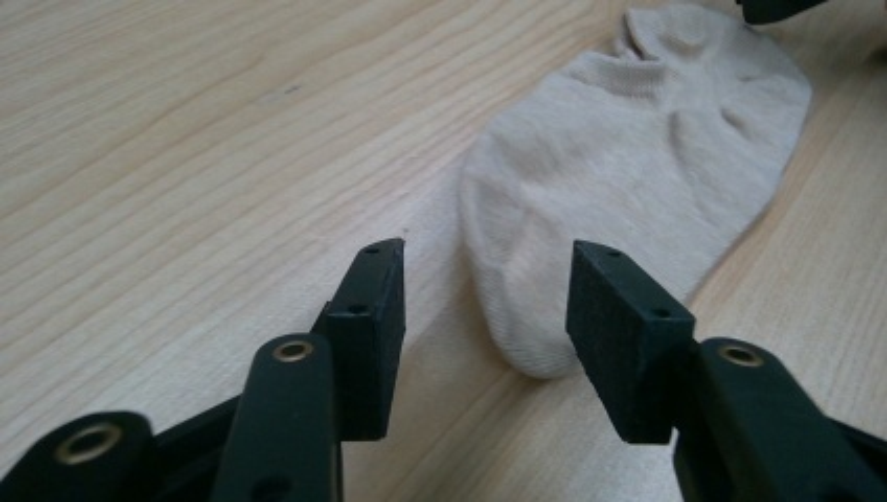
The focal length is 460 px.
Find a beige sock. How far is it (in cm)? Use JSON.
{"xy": [632, 162], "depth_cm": 15.6}
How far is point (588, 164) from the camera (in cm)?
15.3
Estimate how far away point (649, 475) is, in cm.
10.9
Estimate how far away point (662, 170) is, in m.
0.155
